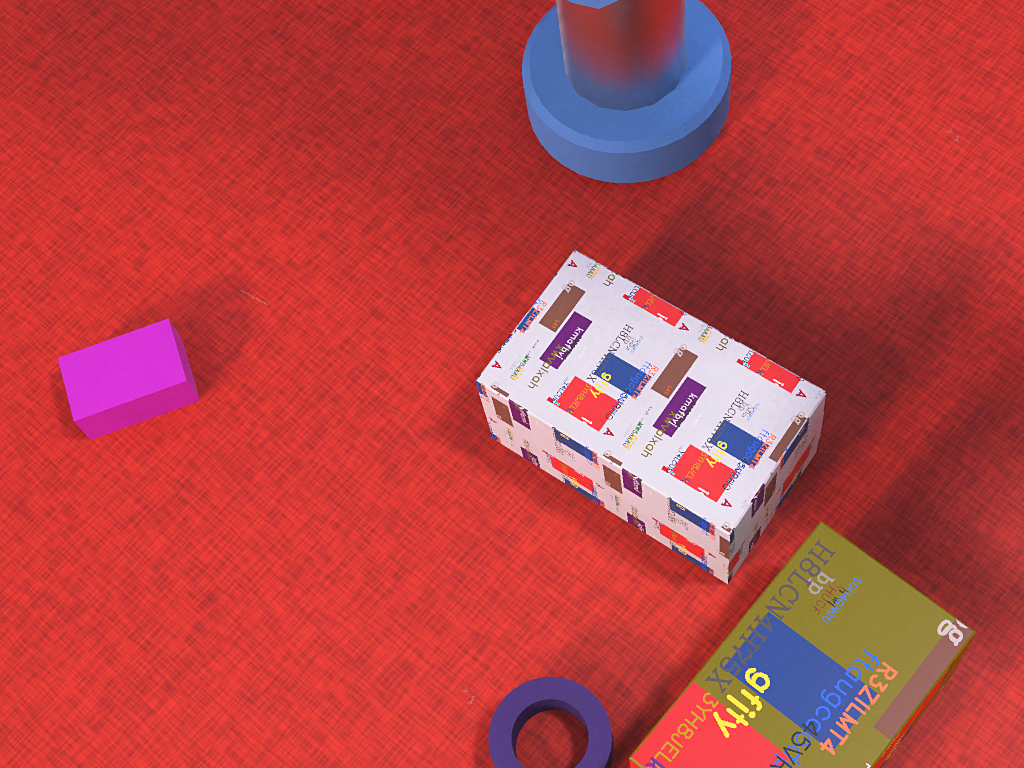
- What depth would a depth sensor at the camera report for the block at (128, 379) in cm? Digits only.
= 76.7
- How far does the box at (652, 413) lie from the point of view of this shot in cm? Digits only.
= 68.7
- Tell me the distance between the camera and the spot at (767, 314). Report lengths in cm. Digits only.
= 77.2
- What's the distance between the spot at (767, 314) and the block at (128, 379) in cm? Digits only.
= 29.8
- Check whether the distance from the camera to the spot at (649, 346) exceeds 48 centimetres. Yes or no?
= yes
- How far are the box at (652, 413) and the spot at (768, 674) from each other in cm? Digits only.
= 11.7
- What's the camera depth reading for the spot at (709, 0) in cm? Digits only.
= 84.8
